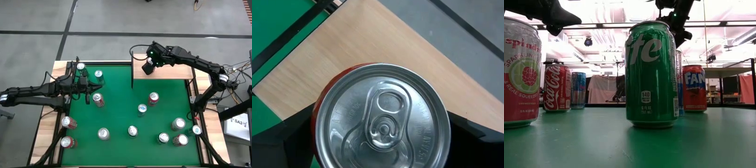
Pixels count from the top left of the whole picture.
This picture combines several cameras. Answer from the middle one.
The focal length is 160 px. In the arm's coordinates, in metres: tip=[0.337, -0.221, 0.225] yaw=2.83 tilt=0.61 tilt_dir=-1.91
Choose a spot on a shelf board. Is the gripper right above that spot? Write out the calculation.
Shelf board: pixel (365, 40)
Going straight down, the gripper lands at: (373, 108)
Offset right in the picture ≈ -0.003 m
Offset up in the picture ≈ 0.093 m
Picture right, in the arm's axes = (cos(yaw), sin(yaw)) = (cos(2.83), sin(2.83)) = (-0.952, 0.307)
Picture up, in the arm's axes = (-sin(yaw), cos(yaw)) = (-0.307, -0.952)
Move = offset right × picture right + offset up × picture up = -0.003 × (-0.952, 0.307) + 0.093 × (-0.307, -0.952) = (-0.026, -0.089) m
Goal = tip + move = (0.337, -0.221) + (-0.026, -0.089) = (0.311, -0.310) m
Length of the move = √((-0.026)² + (-0.089)²) = 0.093 m
Lined up (within 0.02 m)? 0.093 ≥ 0.02, so no
